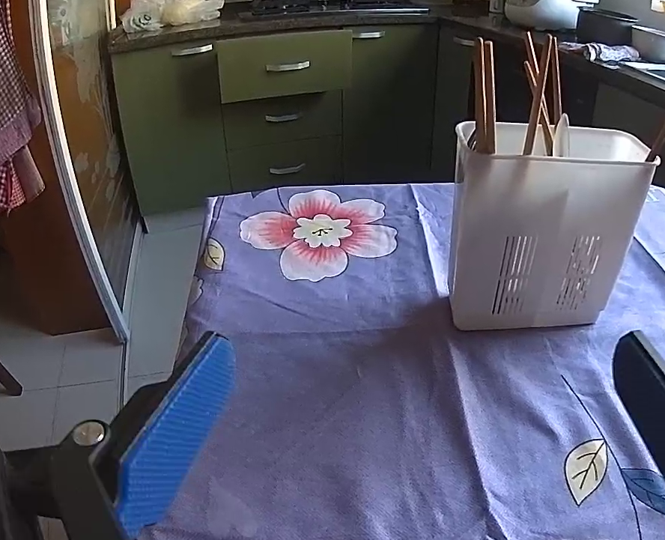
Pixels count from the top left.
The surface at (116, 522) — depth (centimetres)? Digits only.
5.8
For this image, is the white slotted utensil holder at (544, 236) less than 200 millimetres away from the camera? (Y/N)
N
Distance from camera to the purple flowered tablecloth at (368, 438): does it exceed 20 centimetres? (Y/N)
Y
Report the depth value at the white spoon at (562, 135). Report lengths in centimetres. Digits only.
30.4
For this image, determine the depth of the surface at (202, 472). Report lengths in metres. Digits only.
0.276
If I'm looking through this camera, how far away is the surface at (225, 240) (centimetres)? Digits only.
49.0
